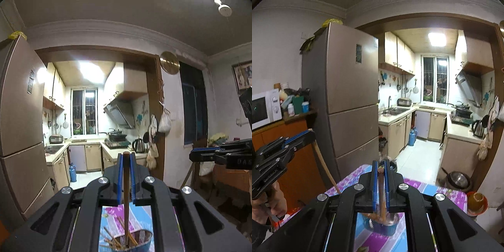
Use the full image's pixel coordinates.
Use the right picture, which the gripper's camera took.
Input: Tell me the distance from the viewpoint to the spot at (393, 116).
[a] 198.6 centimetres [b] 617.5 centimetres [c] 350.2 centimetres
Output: [a]
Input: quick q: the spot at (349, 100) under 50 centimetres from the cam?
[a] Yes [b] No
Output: [b]
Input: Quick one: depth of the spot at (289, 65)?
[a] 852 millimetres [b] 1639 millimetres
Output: [a]
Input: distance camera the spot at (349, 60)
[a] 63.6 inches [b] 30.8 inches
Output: [b]
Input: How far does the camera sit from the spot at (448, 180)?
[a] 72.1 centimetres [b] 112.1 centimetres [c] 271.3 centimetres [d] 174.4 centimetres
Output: [b]
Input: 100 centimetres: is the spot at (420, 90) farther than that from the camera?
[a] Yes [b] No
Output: [a]
